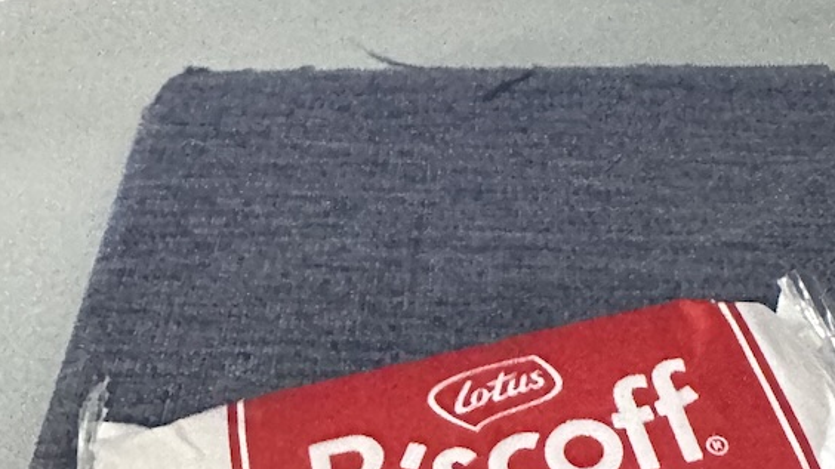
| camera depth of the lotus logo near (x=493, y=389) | 225 mm |
